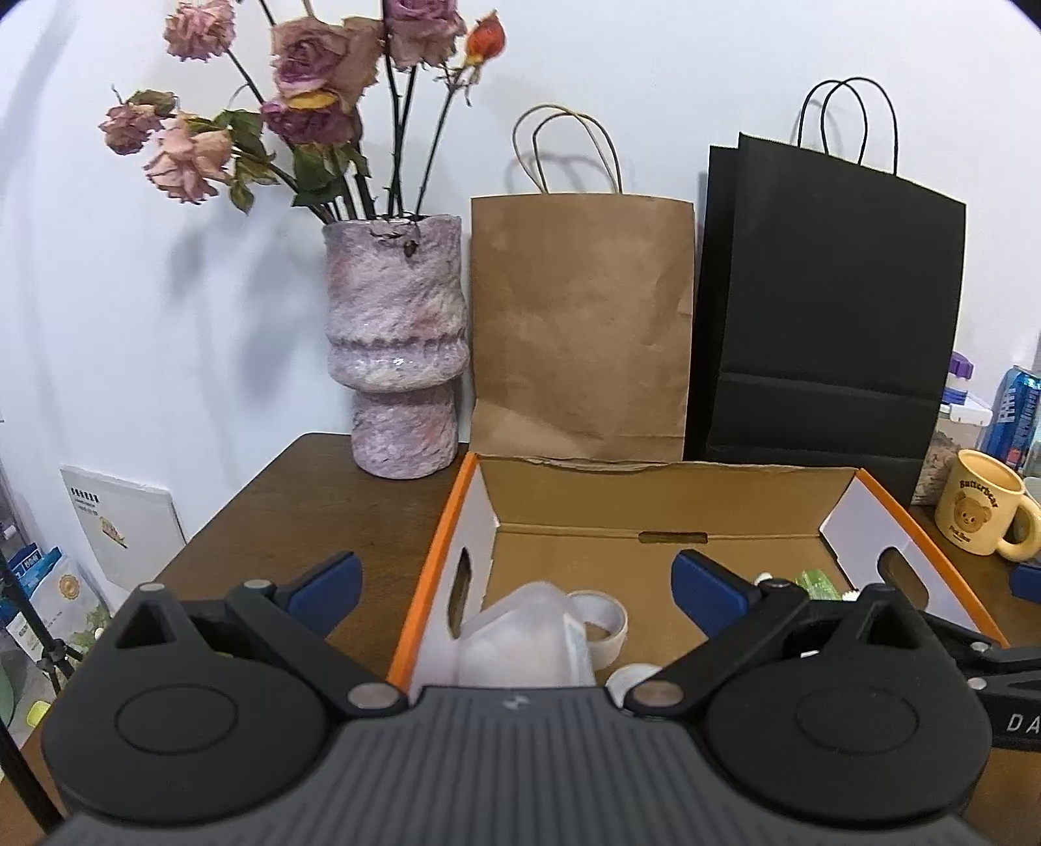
(1) Compared with panning left, does panning the camera right carry less or more chance of the black bag located at column 829, row 283 blocking the middle of the view?
Solution: more
(2) Want the black bag located at column 829, row 283 farther from the image centre? Push it from which side, left or right?
Solution: left
